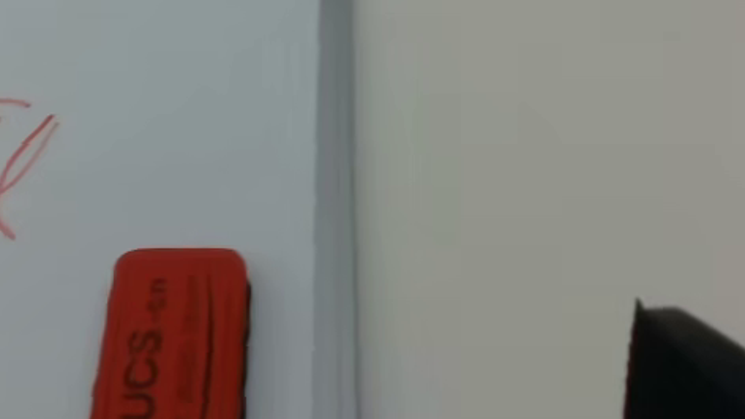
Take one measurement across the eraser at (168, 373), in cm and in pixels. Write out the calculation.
Actual size ≈ 5.8 cm
Edge pixels: (98, 369), (244, 379)
Apparent size = √((244 - 98)² + (379 - 369)²) = 146 px
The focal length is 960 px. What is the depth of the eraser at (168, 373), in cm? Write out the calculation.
Depth = focal length × actual size / apparent size = 960 × 5.8 / 146 = 38.1 cm
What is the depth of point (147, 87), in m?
0.50
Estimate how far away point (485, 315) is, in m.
0.41
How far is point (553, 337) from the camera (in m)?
0.40
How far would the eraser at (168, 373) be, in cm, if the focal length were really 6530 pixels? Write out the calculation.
Depth = focal length × actual size / apparent size = 6530 × 5.8 / 146 = 259.4 cm
